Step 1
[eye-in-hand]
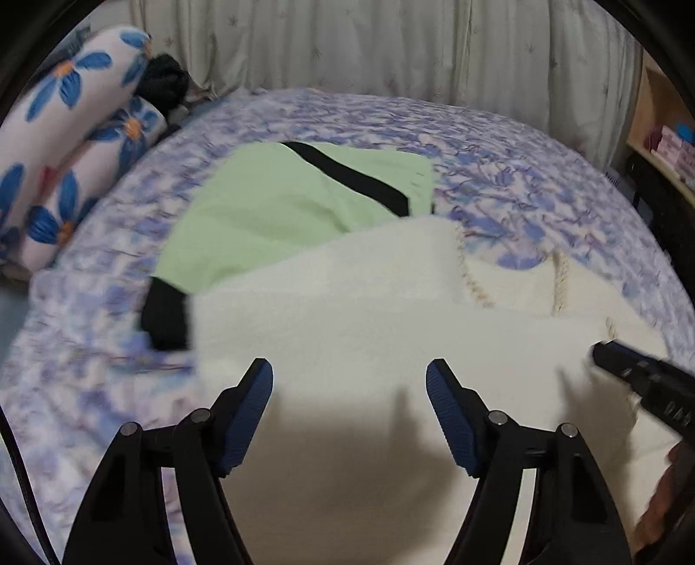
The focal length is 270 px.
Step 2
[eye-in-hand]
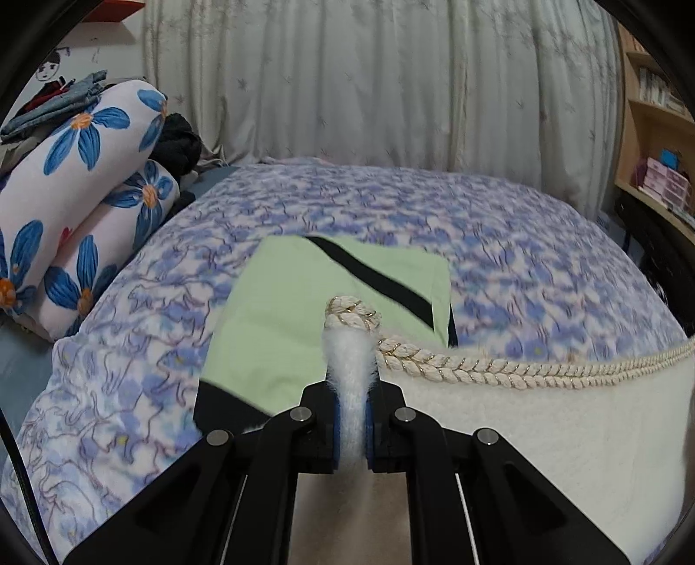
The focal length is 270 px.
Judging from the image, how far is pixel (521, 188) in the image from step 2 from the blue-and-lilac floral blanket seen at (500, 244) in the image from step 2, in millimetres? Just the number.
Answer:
612
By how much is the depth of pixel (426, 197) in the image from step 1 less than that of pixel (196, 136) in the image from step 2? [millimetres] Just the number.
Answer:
465
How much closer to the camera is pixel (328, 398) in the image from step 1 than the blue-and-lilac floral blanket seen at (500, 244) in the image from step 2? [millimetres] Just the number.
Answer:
353
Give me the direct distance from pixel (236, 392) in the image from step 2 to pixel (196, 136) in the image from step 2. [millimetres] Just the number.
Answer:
945
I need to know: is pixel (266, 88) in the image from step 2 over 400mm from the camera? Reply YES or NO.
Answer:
YES
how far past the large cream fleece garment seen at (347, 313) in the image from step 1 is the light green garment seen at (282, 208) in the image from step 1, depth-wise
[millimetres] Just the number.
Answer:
65
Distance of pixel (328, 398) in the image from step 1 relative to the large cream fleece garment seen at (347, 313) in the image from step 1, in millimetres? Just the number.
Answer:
61
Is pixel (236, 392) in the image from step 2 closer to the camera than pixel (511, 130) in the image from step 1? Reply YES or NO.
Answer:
YES
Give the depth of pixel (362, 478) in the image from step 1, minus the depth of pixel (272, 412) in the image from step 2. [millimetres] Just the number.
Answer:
-90
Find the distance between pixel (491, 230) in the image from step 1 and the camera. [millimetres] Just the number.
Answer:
302
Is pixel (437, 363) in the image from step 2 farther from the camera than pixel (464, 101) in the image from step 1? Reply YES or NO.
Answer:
NO
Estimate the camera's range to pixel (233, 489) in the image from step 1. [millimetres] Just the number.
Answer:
117
